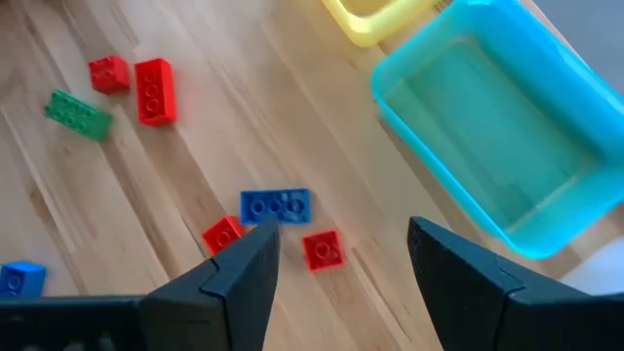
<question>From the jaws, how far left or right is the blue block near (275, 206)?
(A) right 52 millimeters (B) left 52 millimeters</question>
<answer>(B)</answer>
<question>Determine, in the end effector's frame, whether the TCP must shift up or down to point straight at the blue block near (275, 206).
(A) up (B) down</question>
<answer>(B)</answer>
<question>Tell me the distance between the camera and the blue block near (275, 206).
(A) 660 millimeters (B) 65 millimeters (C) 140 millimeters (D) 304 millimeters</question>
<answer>(D)</answer>
